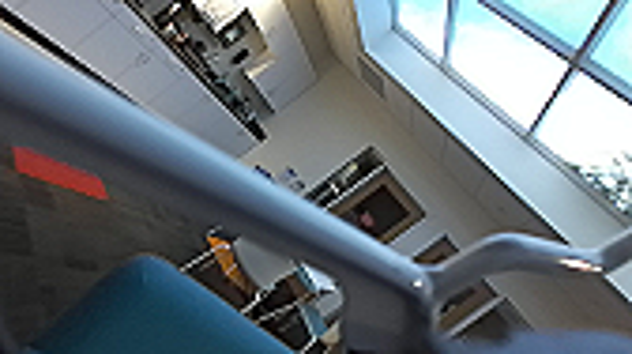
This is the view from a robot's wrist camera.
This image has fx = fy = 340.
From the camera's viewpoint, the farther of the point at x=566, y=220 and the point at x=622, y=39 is the point at x=566, y=220.
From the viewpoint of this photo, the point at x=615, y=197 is 9.7 ft away.
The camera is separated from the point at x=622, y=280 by 9.5 ft.
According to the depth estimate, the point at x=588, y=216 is 10.1 ft from the camera.
